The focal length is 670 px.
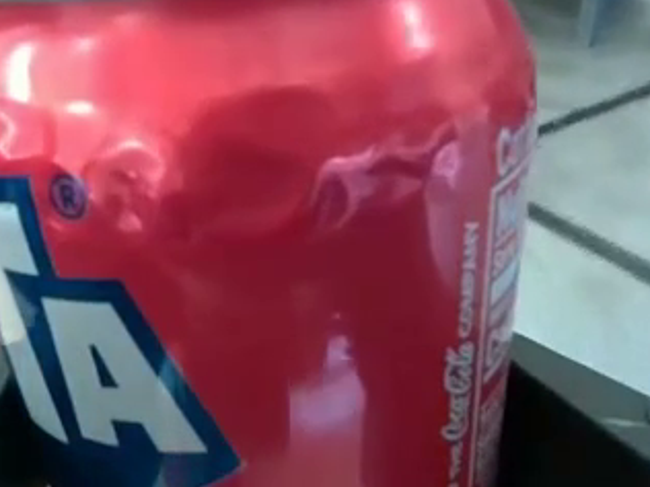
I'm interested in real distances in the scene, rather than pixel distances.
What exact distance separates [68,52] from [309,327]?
3.4 centimetres

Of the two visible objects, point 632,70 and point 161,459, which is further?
point 632,70

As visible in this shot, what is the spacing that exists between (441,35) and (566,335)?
1.759 meters

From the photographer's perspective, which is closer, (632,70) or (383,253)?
(383,253)

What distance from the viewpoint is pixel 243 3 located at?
0.057m

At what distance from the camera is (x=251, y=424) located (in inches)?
2.71

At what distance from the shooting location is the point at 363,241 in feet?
0.207

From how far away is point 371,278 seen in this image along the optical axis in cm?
6.5

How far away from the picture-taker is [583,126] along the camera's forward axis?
2598 millimetres

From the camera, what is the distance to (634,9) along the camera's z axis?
3.529 meters

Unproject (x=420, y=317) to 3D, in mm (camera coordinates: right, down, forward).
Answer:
(9, 7, 70)

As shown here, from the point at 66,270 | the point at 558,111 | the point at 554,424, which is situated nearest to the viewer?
the point at 66,270

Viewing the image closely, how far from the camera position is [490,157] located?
0.068 metres

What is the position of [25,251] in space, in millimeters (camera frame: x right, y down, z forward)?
(-29, 1, 62)

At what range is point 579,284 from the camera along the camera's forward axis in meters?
1.873

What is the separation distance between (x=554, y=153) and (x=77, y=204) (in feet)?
8.278

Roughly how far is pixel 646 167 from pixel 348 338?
247.1 centimetres
